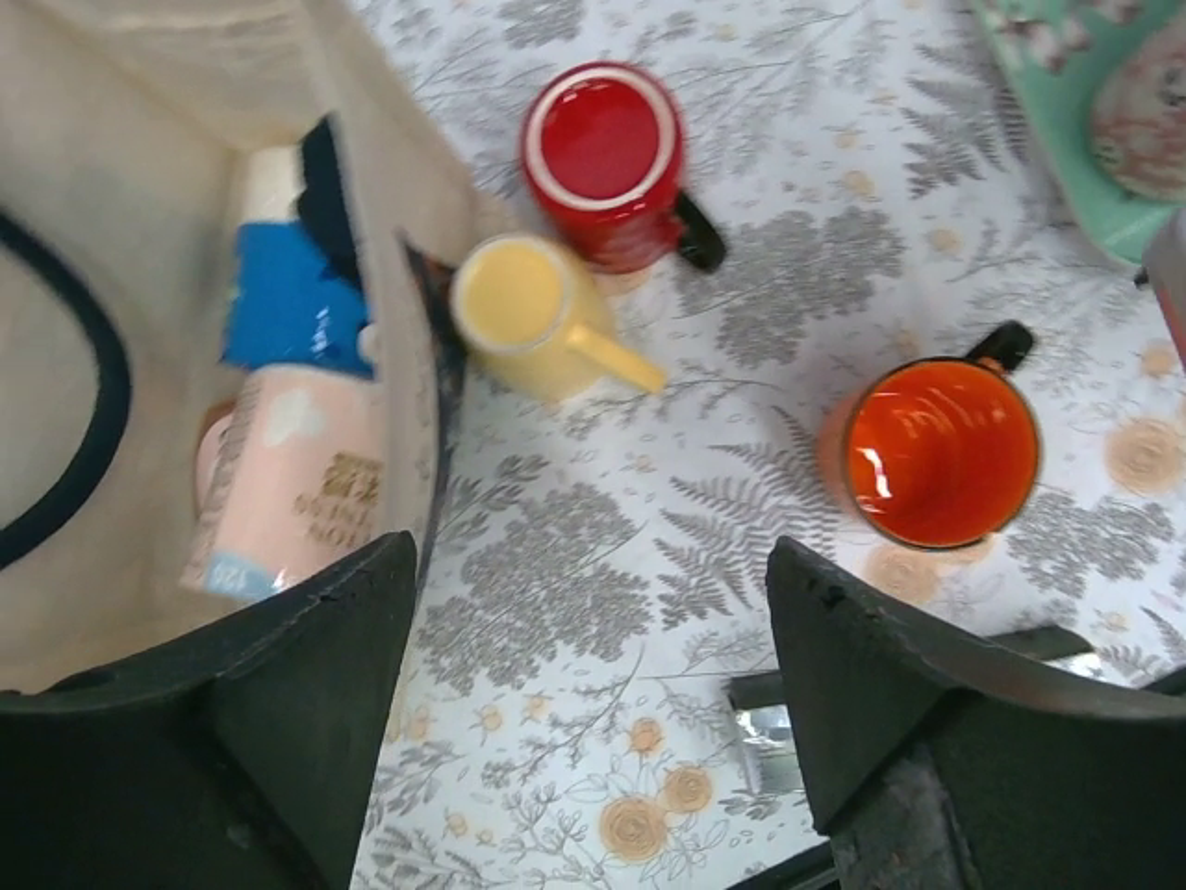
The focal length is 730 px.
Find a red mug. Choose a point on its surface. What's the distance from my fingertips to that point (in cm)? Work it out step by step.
Where the fingertips would meet: pixel (586, 546), depth ≈ 14.9 cm
Red mug: pixel (603, 128), depth ≈ 34.7 cm
Ahead = object depth - fingertip depth = 34.7 - 14.9 = 19.8 cm
Right of the fingertips ≈ 0.6 cm
Down from the fingertips ≈ -17.5 cm
Total distance = √(ahead² + right² + down²) = √(19.8² + 0.6² + (-17.5)²) = 26.4 cm
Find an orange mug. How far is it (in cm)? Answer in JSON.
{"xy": [933, 453], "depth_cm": 39.7}
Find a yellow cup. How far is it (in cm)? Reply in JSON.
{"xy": [532, 316], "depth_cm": 33.2}
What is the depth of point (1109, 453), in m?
0.40
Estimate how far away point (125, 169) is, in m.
0.32
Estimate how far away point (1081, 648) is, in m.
0.36
